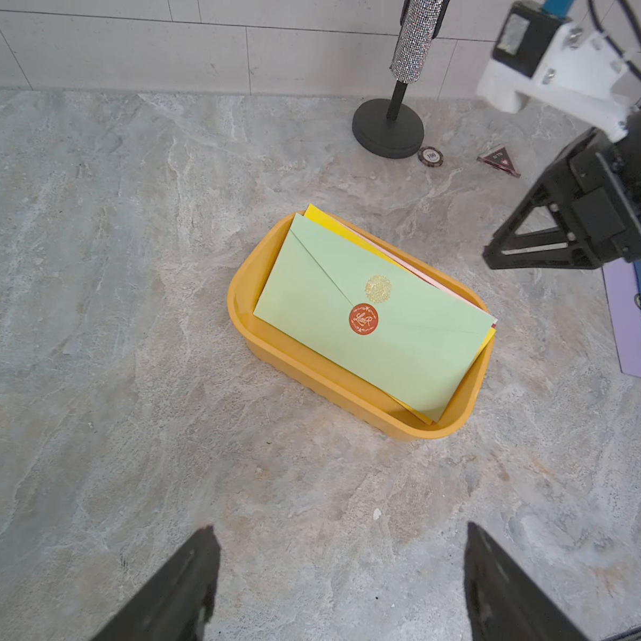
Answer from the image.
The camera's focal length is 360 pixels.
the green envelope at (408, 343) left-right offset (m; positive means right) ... 0.062
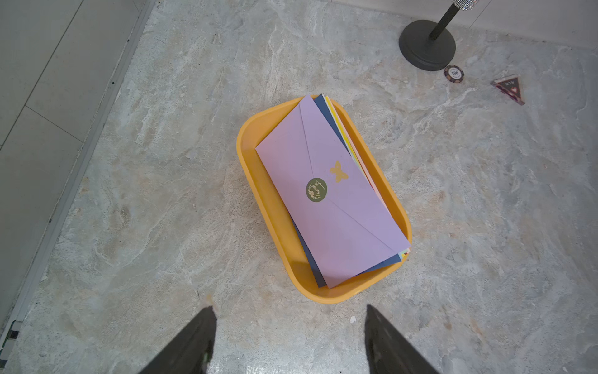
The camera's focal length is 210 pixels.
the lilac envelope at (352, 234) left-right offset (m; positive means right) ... 0.073
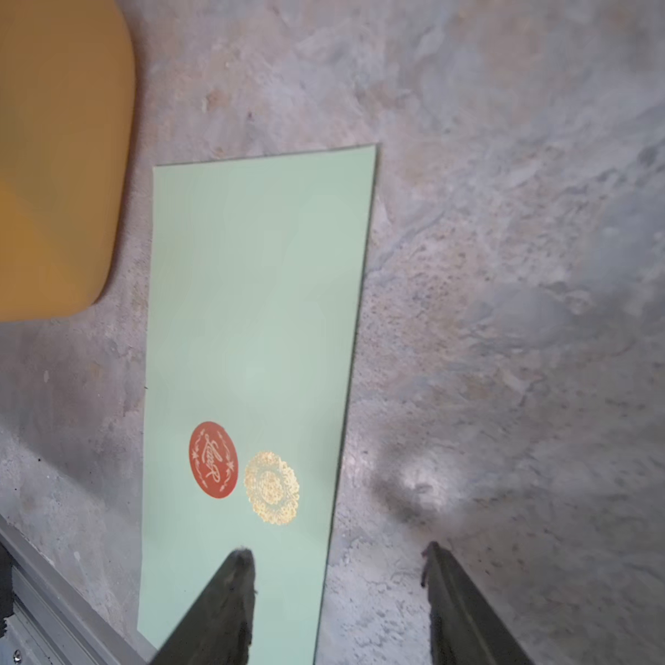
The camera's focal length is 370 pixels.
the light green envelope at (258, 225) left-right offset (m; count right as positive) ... -0.030
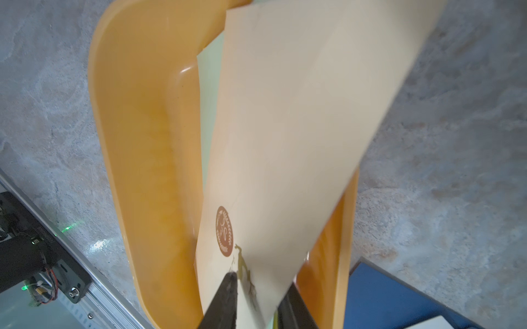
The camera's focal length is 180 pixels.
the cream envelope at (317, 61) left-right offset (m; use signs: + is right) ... 0.018
